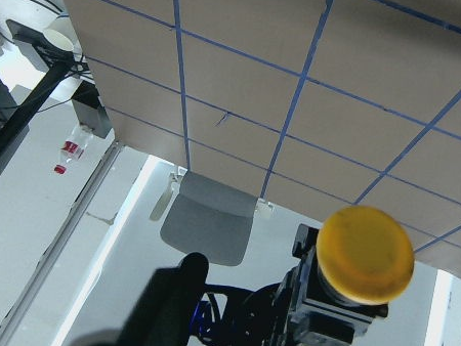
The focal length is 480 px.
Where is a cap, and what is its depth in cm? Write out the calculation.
Location: (367, 255)
Opposite edges: (317, 254), (414, 254)
Span in pixels = 414 - 317 = 97 px
Physical span ≈ 5.3 cm
Distance = focal length × physical span / span in pixels = 480 × 5.3 / 97 = 26.2 cm
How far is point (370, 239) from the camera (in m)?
0.258
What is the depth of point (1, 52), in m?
1.387
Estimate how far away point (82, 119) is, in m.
1.439
